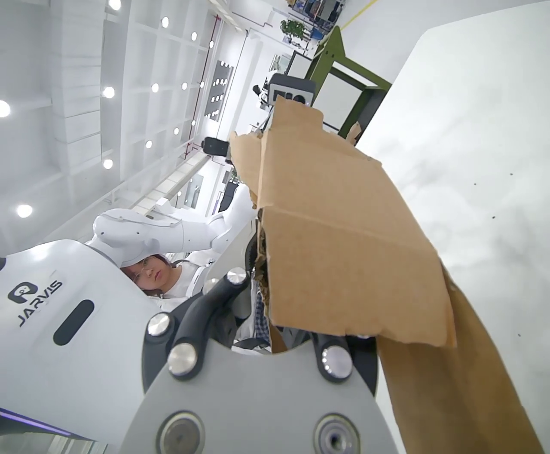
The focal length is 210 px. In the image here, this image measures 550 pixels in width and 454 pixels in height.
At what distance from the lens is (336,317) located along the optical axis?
0.066 m

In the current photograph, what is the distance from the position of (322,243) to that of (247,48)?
7164 mm

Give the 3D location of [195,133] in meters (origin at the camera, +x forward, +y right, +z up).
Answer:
(6.618, -2.395, 2.801)

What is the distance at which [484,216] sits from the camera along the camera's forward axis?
22.4 cm

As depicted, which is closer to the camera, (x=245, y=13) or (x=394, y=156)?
(x=394, y=156)

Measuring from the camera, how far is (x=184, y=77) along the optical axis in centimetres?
523.4

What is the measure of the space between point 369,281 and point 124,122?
5442mm

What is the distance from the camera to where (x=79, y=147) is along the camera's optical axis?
3502 mm

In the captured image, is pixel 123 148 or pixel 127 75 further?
pixel 123 148

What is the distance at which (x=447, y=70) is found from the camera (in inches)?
13.08

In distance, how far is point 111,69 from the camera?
11.583 feet

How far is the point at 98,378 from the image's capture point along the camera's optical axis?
0.905 ft

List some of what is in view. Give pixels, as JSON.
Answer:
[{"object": "distant plant", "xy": [294, 28]}]

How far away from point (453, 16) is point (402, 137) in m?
1.642

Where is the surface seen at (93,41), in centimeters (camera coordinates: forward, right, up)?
(302.2, -286.5, 292.4)

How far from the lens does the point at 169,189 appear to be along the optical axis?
5.733 metres

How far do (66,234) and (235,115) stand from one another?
200.94 inches
